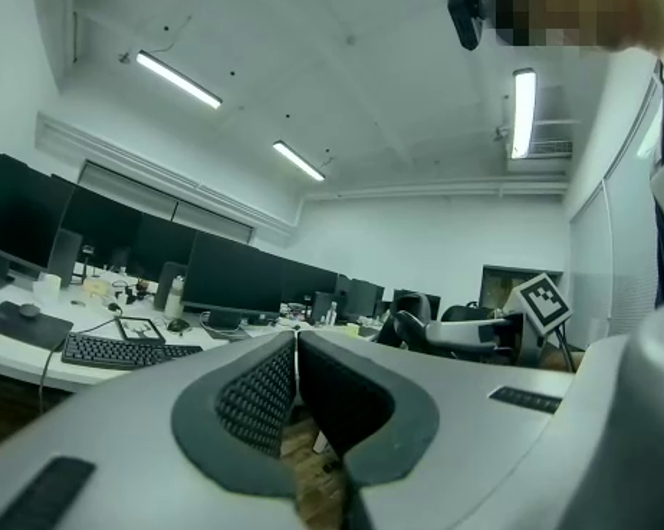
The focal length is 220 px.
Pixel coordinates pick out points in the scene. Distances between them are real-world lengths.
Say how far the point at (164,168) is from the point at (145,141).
1.9 ft.
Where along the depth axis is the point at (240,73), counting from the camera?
6.7 ft.
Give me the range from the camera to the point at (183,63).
5.7 ft.
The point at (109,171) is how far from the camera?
7.1 ft.
